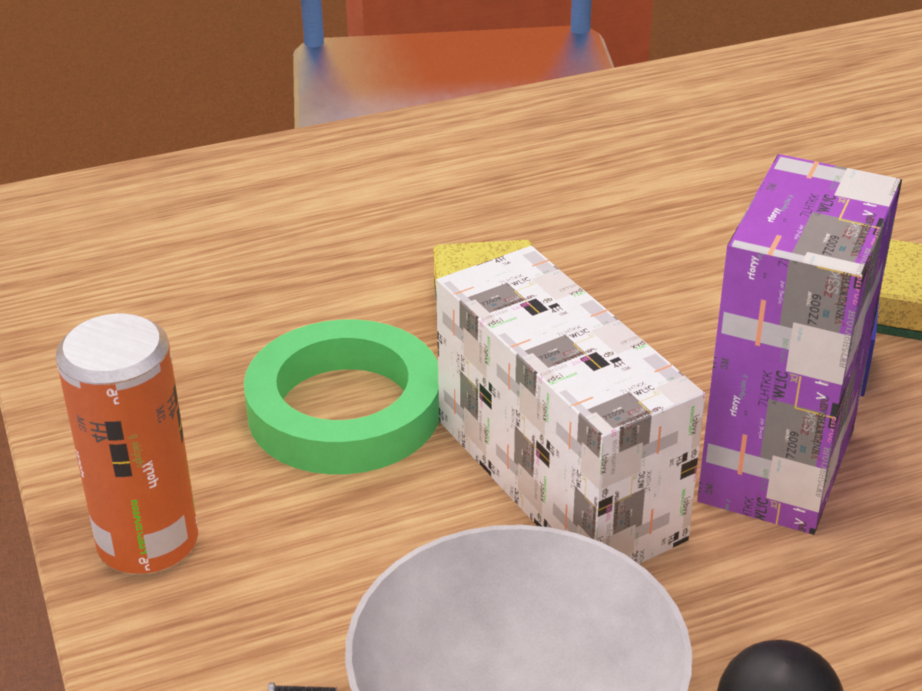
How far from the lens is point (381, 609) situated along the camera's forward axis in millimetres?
720

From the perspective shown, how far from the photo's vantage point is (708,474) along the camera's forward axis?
813mm

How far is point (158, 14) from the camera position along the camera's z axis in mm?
3301

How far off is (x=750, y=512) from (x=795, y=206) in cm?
17.0

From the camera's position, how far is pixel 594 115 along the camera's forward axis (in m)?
1.171

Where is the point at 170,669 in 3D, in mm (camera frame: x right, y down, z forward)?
(-140, 157, 737)

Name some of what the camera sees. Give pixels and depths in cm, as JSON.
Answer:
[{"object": "can", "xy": [129, 441], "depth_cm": 72.9}]

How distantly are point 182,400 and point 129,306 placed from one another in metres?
0.106

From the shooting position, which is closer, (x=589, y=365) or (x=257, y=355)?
(x=589, y=365)

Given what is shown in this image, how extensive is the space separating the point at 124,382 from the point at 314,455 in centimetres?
15.9

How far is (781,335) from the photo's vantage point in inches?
29.22

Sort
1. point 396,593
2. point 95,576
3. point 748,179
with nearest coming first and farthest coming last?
point 396,593
point 95,576
point 748,179

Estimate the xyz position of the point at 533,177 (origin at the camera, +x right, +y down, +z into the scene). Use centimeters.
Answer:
(5.2, -12.1, 109.9)

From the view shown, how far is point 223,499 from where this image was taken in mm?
832

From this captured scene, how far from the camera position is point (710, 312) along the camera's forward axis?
96.6 centimetres

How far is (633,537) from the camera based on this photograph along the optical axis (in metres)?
0.775

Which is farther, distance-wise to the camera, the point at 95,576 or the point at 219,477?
the point at 219,477

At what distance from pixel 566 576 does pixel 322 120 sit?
1.316 meters
